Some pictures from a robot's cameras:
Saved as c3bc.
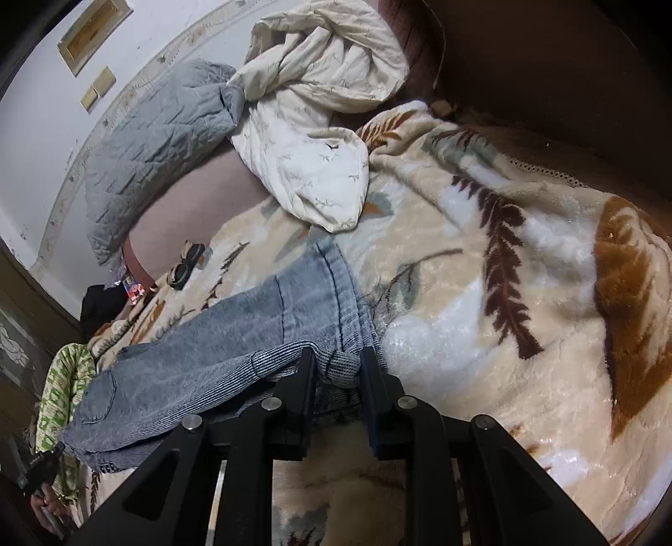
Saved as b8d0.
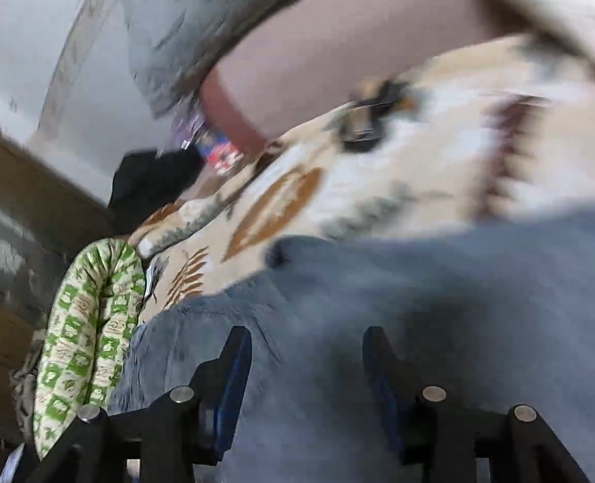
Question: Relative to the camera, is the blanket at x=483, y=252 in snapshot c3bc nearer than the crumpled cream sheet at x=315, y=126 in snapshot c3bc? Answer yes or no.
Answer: yes

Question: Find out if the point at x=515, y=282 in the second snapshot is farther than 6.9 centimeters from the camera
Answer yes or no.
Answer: yes

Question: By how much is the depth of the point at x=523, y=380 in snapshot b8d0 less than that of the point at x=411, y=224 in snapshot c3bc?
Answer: 11.4 centimeters

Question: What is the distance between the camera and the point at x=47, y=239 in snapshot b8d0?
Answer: 95.3 centimeters

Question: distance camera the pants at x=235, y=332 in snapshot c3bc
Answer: 24.3 centimeters

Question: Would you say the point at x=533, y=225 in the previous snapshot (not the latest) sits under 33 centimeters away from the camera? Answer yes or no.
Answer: yes

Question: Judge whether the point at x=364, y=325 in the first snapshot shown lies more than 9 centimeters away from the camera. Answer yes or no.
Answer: yes

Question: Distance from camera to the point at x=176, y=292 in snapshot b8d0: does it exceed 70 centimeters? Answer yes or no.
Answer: no

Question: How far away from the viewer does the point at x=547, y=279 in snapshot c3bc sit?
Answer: 13.1 centimeters

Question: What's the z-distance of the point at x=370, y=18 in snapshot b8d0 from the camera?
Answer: 33.9 centimeters

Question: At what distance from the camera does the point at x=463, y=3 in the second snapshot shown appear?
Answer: 27.7 centimeters

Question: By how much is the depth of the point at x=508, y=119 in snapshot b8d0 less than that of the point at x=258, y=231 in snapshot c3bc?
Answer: 18.8 centimeters

